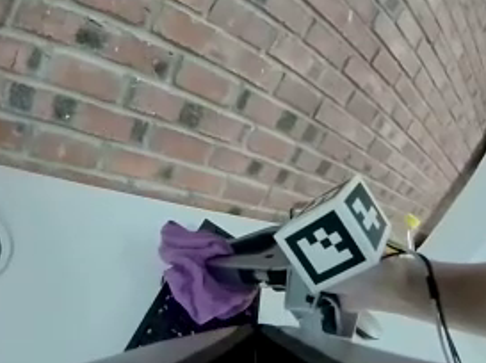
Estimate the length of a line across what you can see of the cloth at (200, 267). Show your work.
Actual span ≈ 13.3 cm
Edges: (172, 221), (229, 315)
Apparent span = √((229 − 172)² + (315 − 221)²) = 110 px
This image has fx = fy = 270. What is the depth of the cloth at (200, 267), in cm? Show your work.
Distance from the camera = focal length × actual span / apparent span = 270 × 13.3 / 110 = 32.6 cm
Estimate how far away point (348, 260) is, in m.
0.21
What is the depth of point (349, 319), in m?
0.27
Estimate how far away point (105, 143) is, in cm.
40.1
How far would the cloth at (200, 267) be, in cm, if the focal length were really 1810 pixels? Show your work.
Distance from the camera = focal length × actual span / apparent span = 1810 × 13.3 / 110 = 218.8 cm
